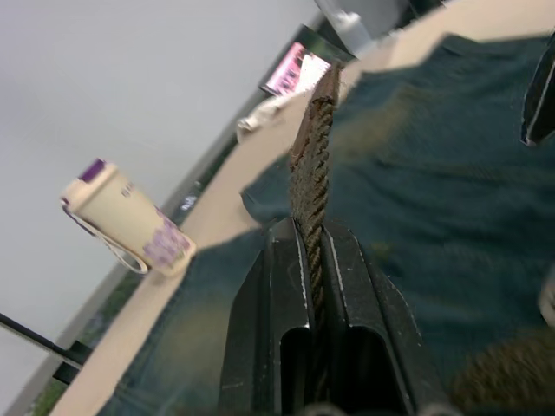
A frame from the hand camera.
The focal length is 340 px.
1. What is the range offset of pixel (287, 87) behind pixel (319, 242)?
Roughly 0.787 m farther from the camera.
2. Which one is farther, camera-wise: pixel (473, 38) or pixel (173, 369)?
Pixel (473, 38) is more distant.
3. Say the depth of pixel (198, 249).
0.476 m from the camera.
